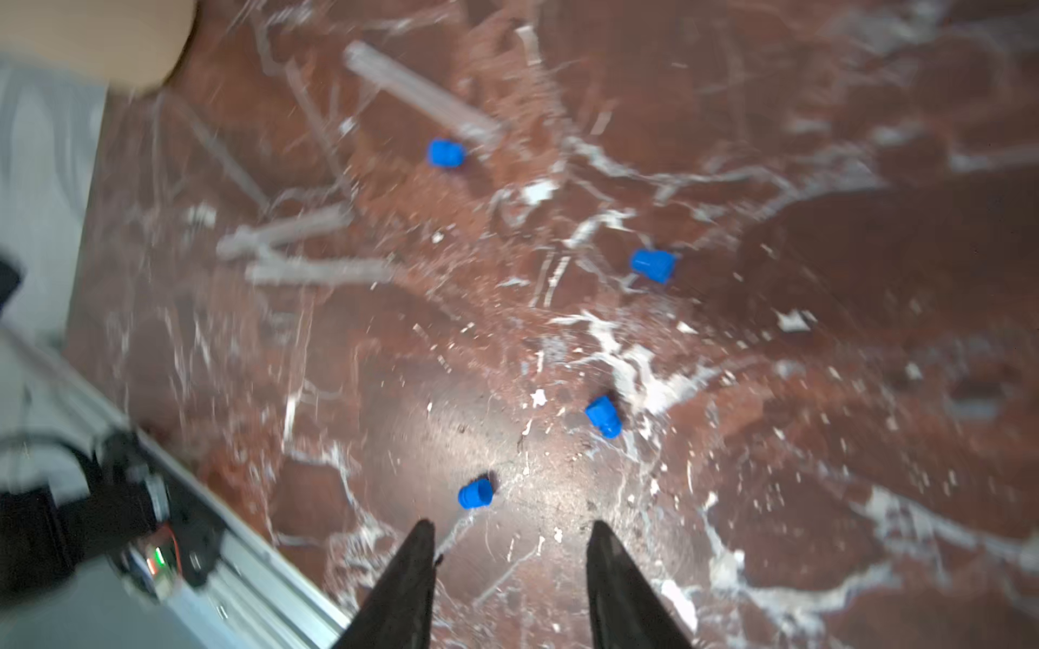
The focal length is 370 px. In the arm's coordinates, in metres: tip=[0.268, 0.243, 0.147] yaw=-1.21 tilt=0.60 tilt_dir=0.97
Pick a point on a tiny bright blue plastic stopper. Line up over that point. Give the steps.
Tiny bright blue plastic stopper: pixel (477, 494)
Spot straight below the gripper: (591, 424)
Error right in the picture ~ -0.074 m
Error up in the picture ~ -0.048 m
Picture right, in the arm's axes = (cos(yaw), sin(yaw)) = (cos(-1.21), sin(-1.21)) = (0.353, -0.936)
Picture up, in the arm's axes = (-sin(yaw), cos(yaw)) = (0.936, 0.353)
Move = error right * picture right + error up * picture up = -0.074 * (0.353, -0.936) + (-0.048) * (0.936, 0.353) = (-0.071, 0.052) m
Goal = tip + move = (0.268, 0.243) + (-0.071, 0.052) = (0.197, 0.295) m
Distance to move = sqrt((-0.071)**2 + 0.052**2) = 0.088 m
Lined up before the move (within 0.02 m)? 0.088 >= 0.02, so no
